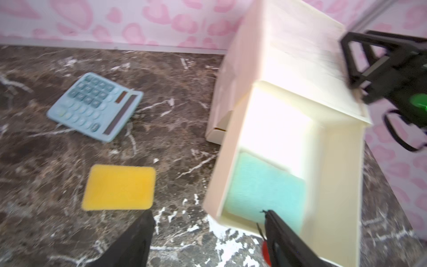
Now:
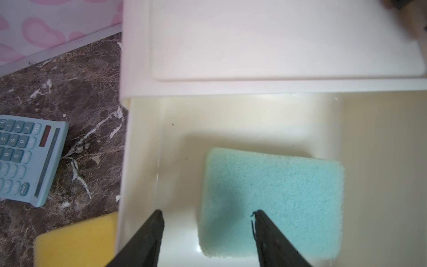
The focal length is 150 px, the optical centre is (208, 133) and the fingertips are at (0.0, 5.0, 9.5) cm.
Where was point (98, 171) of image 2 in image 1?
[146, 136]
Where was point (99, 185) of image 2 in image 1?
[144, 146]
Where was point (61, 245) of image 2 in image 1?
[110, 177]
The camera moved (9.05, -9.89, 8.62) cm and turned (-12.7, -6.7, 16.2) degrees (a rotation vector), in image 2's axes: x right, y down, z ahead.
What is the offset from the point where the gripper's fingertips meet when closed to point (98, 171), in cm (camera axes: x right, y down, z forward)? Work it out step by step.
In image 1: (146, 136)
Lens distortion: small
With the camera's turn undone = (146, 136) rotated by (12.7, 6.7, -16.2) degrees = (164, 118)
Disparity in x = 164 - 98 = 66 px
Pixels from centre = 164 - 208 = -44 px
Depth = (focal length * move right - pixels from centre * move ahead) / disparity = (150 * 9.05 - (-44) * 8.62) / 66 = (1357.5 - (-379.28)) / 66 = 1736.78 / 66 = 26.3 cm
Right of the camera: about -19.3 cm
Down from the camera: about 6.3 cm
From the fingertips = (right, down, depth) - fingertips = (-19.3, 6.3, 26.3) - (0.0, 5.0, 9.5) = (-19.3, 1.3, 16.8) cm
Would closing now pinch that exact spot? no
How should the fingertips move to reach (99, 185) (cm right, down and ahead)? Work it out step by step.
In image 1: (144, 146)
Lens distortion: small
With the camera's turn undone = (144, 146) rotated by (12.7, 6.7, -16.2) degrees = (165, 127)
Disparity in x = 165 - 99 = 66 px
Pixels from centre = 165 - 208 = -43 px
Depth = (focal length * move right - pixels from centre * move ahead) / disparity = (150 * 9.05 - (-43) * 8.62) / 66 = (1357.5 - (-370.66)) / 66 = 1728.16 / 66 = 26.2 cm
Right of the camera: about -19.0 cm
Down from the camera: about 8.5 cm
From the fingertips = (right, down, depth) - fingertips = (-19.0, 8.5, 26.2) - (0.0, 5.0, 9.5) = (-19.0, 3.5, 16.7) cm
Would closing now pinch that exact spot? no
